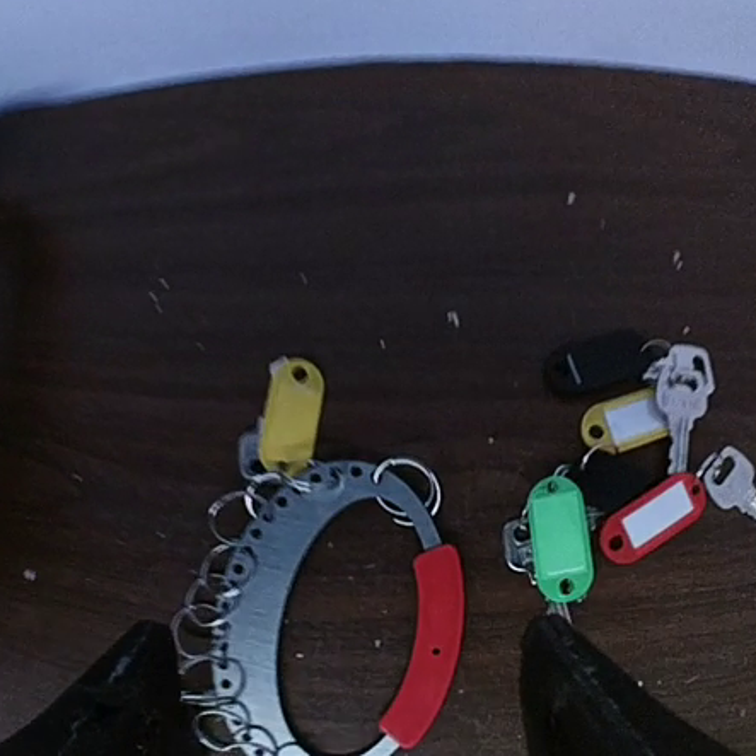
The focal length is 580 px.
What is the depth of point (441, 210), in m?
0.261
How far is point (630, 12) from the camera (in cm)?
25.5
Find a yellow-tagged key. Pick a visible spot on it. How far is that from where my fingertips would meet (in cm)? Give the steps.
Where the fingertips would meet: pixel (348, 652), depth ≈ 9.2 cm
Yellow-tagged key: pixel (294, 396), depth ≈ 23.4 cm
Ahead = object depth − fingertip depth = 23.4 − 9.2 = 14.2 cm
Right of the fingertips ≈ -2.0 cm
Down from the fingertips ≈ -3.2 cm
Straight-line distance = √(ahead² + right² + down²) = √(14.2² + (-2.0)² + (-3.2)²) = 14.7 cm
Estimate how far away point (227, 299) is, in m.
0.259
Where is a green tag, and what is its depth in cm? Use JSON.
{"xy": [557, 507], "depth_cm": 20.2}
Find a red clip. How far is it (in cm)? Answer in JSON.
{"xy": [674, 504], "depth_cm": 19.7}
